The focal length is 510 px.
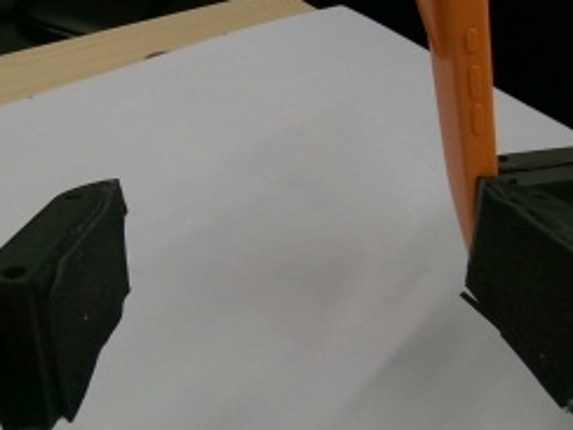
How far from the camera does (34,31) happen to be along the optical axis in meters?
0.919

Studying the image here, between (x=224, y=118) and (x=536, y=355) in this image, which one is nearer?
(x=536, y=355)

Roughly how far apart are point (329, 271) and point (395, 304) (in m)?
0.044

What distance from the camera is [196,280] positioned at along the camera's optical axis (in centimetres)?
29.5

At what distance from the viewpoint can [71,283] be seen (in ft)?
0.252

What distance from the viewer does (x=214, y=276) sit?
30.1 centimetres

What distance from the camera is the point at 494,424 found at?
27.0 cm

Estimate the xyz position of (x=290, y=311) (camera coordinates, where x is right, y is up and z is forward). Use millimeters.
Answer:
(2, -55, 294)

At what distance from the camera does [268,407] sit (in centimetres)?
25.2

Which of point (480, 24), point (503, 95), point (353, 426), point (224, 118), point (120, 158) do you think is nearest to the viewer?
point (480, 24)

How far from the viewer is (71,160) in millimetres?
343

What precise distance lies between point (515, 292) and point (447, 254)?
0.270 metres

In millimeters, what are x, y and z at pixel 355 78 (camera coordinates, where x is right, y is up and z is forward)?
(66, 131, 495)

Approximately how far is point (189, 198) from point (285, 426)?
0.161 metres

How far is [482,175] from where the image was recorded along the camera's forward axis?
185mm

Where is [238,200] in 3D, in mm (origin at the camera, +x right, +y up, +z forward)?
(-33, 10, 348)

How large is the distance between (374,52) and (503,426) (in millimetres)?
393

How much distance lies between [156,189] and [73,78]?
177 mm

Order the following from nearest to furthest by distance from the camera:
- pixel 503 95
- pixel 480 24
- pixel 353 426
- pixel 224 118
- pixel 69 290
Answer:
pixel 69 290, pixel 480 24, pixel 353 426, pixel 224 118, pixel 503 95

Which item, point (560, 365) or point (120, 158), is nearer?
point (560, 365)

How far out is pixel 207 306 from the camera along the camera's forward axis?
285mm

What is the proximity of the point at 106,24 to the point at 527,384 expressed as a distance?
88.0cm

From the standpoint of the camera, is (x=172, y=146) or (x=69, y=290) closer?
(x=69, y=290)
